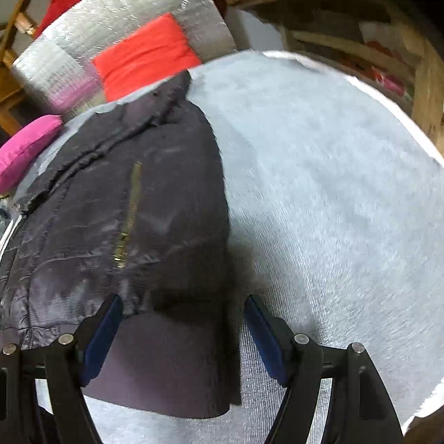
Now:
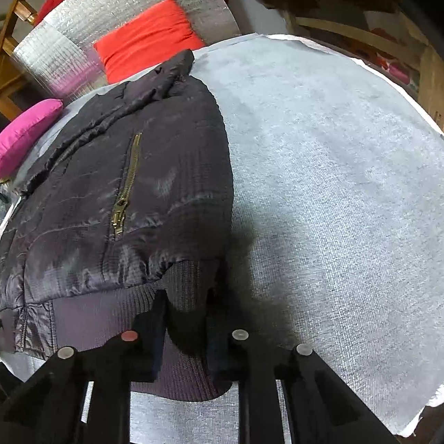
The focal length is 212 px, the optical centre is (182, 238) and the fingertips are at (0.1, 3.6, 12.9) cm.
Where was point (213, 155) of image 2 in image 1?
[211, 196]
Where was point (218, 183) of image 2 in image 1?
[216, 227]
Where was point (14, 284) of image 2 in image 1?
[19, 306]
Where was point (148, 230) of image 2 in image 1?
[145, 266]
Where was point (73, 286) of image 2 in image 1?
[80, 315]
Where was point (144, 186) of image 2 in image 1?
[145, 222]
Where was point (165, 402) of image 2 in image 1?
[168, 419]
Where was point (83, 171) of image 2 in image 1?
[84, 198]
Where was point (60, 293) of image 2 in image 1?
[68, 321]
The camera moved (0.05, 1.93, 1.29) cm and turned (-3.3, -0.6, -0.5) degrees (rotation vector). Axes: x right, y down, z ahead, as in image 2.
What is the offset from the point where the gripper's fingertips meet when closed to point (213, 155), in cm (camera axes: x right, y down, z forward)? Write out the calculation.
Same point in image 1: (211, 196)
Lens distortion: too large to triangulate
Depth by eye ~ 15.0 cm
Right of the camera ~ 2.4 cm
Down from the camera ~ -6.2 cm
Offset = (right, down, depth) - fingertips = (2.4, -6.2, 15.0) - (0.1, 3.6, 12.9) = (2.3, -9.8, 2.1) cm
Is that point where the fingertips would close? no
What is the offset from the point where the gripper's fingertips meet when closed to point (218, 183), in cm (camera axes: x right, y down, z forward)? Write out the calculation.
Same point in image 1: (216, 227)
Lens distortion: small
Without the rotation = (216, 227) rotated by (3.3, 0.6, 0.5) degrees = (219, 215)
Disparity in y = 215 - 183 = 32 px
Pixels from centre = 215 - 238 = -23 px
Depth = (focal length * move down - pixels from centre * move ahead) / disparity = (212 * 1.93 - (-23) * 1.29) / 32 = (409.16 - (-29.67)) / 32 = 438.83 / 32 = 13.7 cm
Right of the camera ~ 2.4 cm
Down from the camera ~ -3.7 cm
Offset = (right, down, depth) - fingertips = (2.4, -3.7, 13.7) - (0.1, 3.6, 12.9) = (2.3, -7.3, 0.8) cm
Is that point where the fingertips would close? no
